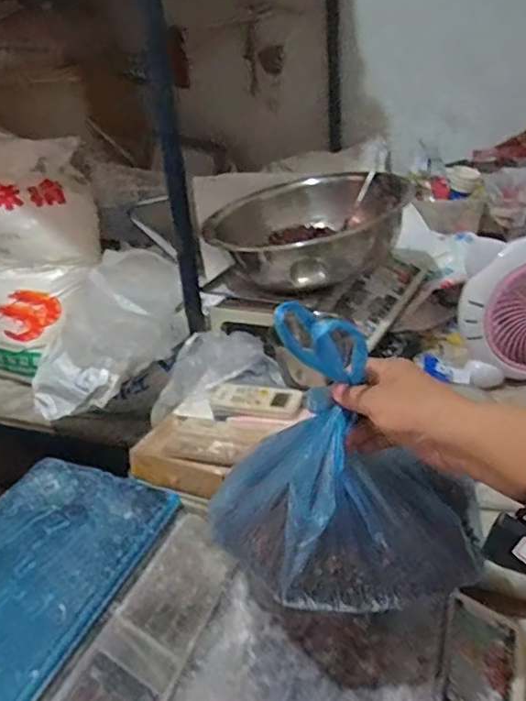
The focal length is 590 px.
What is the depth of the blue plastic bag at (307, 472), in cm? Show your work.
Endpoints: (297, 301), (297, 608)
Physical span ≈ 24.4 cm
Apparent span = 608 - 301 = 307 px
Distance = focal length · physical span / apparent span = 590 · 24.4 / 307 = 46.9 cm
